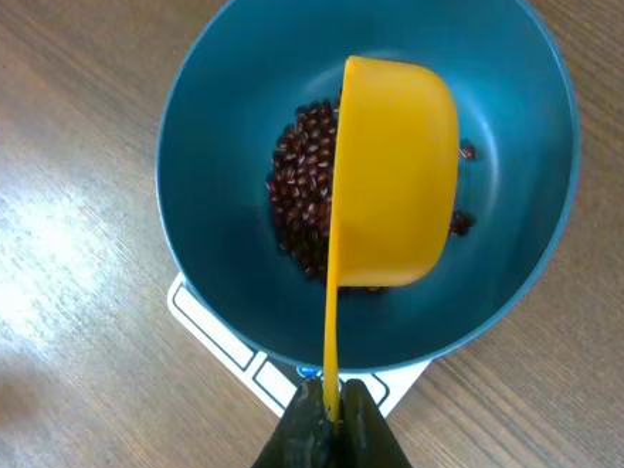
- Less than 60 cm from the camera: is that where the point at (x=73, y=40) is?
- Yes.
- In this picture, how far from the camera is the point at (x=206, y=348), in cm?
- 31.1 cm.
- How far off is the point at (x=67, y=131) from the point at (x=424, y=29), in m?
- 0.286 m.
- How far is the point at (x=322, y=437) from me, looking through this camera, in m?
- 0.073 m.
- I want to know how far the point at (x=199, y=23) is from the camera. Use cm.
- 32.7 cm.
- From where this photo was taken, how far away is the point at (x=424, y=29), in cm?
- 20.8 cm.
